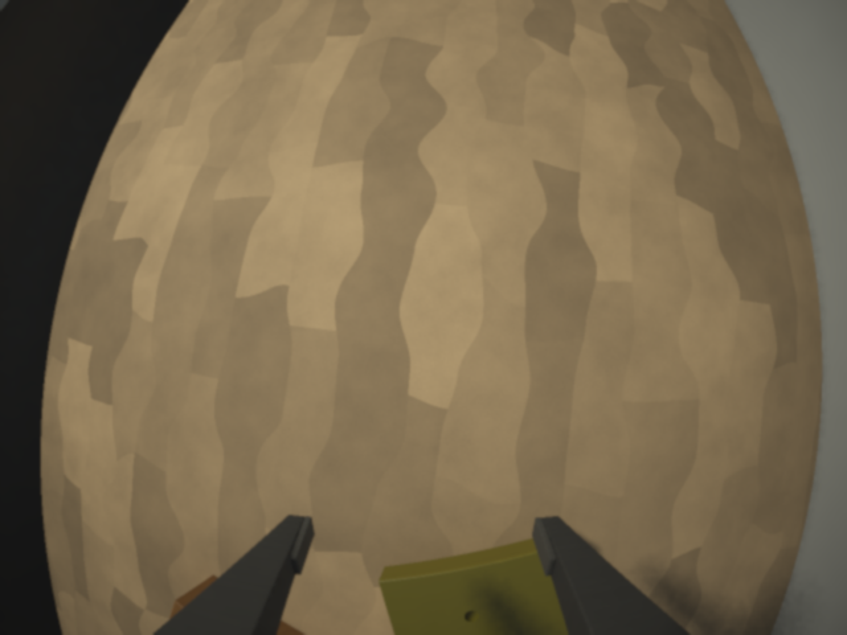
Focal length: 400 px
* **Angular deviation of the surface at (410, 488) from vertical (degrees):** 90
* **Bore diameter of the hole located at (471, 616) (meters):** 0.007
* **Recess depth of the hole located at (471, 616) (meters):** 0.004
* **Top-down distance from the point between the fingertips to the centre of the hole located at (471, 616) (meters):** 0.075
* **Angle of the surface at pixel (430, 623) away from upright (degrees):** 90
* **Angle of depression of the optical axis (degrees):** 79
